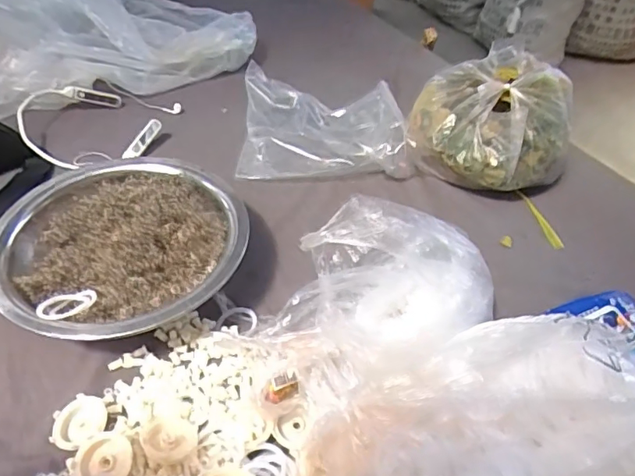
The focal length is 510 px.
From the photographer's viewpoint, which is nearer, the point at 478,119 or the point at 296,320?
the point at 296,320

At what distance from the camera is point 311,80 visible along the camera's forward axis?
1.113 m

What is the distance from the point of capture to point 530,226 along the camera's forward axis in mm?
852

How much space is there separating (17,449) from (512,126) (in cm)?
78.7

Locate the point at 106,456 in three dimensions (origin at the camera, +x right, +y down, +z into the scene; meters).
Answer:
(-0.207, 0.214, 0.503)

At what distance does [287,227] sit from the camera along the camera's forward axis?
0.812 metres

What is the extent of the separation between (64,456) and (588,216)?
0.849 metres

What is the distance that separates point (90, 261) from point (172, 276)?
0.390 feet

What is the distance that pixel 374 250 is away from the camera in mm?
612

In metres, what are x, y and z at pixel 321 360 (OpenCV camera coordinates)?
(0.004, 0.121, 0.507)

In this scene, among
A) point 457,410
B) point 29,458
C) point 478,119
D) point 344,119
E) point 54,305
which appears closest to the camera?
point 457,410

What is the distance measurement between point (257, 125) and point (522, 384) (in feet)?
1.973

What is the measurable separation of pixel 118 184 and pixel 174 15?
2.061ft

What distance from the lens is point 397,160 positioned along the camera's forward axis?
2.860ft

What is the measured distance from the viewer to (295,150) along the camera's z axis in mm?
877

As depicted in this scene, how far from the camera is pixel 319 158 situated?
2.789 ft

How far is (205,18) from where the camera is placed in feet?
3.815

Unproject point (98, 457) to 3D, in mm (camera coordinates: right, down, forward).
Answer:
(-215, 215, 504)

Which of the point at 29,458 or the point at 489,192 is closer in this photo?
the point at 29,458

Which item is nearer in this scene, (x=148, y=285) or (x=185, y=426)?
(x=185, y=426)

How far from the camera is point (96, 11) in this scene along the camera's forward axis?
41.33 inches

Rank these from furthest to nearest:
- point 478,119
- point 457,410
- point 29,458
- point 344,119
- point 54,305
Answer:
point 344,119 > point 478,119 > point 54,305 > point 29,458 > point 457,410

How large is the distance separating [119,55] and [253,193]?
45.5 centimetres
